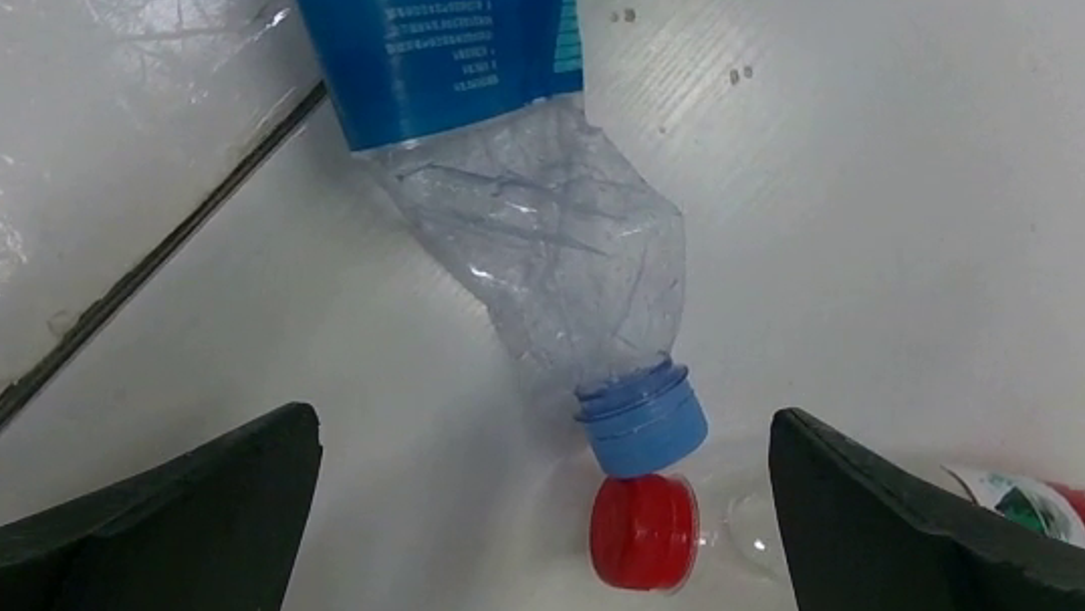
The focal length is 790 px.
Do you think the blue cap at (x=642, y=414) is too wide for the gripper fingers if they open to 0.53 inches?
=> yes
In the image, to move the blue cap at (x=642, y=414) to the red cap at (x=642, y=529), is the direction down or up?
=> down
